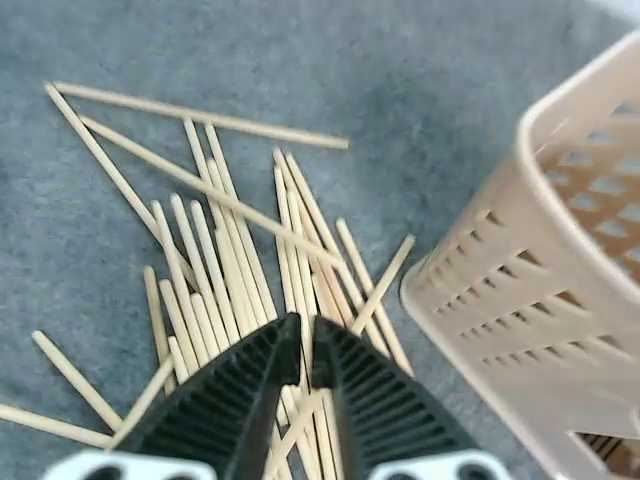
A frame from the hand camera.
- What distance separates the basket wall at [500, 271] from the camera in centimeters? Round it. Reply in plain English.
- Its depth is about 15 cm.
- I need the actual distance from the chopsticks at [201, 117] to the spot at pixel [419, 96], not the on-screen one. (Unit: centimeters) Round it. Reply in plain English.
- Best guess: 15 cm.
- If I'm looking through this camera, how far away is the chopsticks at [201, 117] in centimeters? Round it. Reply in plain English.
- Roughly 29 cm from the viewpoint.
- Tell me the distance from the viewpoint to the spot at pixel [185, 167]. (Unit: centimeters) Round it. Reply in plain English.
- The camera is 28 cm from the spot at pixel [185, 167].
- How do the spot at pixel [399, 33] and the spot at pixel [579, 379] compare, which is closer to the camera? Reply in plain English.
- The spot at pixel [579, 379] is the nearer one.
